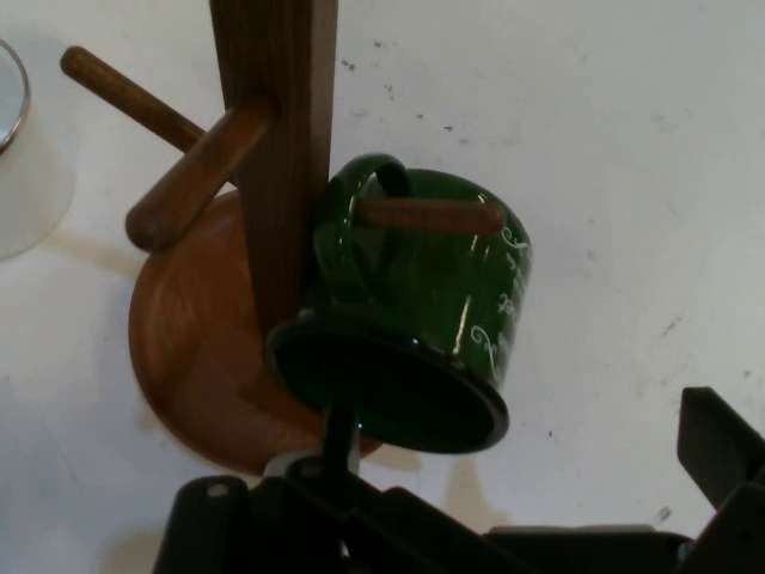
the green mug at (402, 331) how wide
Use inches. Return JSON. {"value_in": 2.9}
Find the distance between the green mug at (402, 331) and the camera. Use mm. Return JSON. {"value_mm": 227}
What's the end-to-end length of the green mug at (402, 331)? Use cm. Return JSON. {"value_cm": 11.0}
